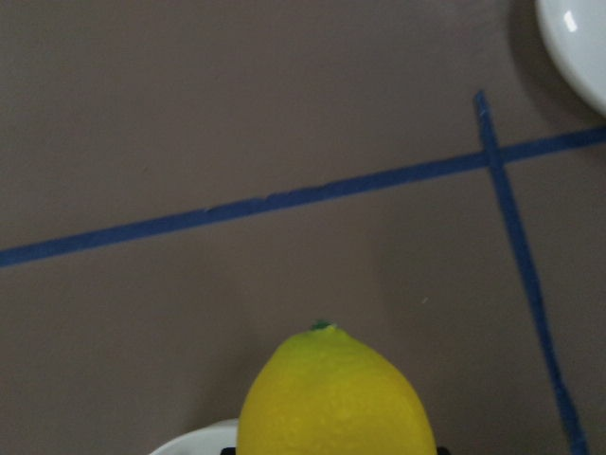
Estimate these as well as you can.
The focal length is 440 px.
Measured from the camera, the spot at (387, 158) is 10.0 inches away.
The camera's distance to the spot at (421, 249) comes out to 9.8 inches.
From the look of it, the spot at (301, 62) is 10.2 inches from the camera.
Relative to the camera, the spot at (348, 140) sits at a depth of 10.1 inches.
Measured from the camera, the spot at (472, 342) is 9.6 inches away.
The camera is separated from the spot at (459, 70) by 10.1 inches.
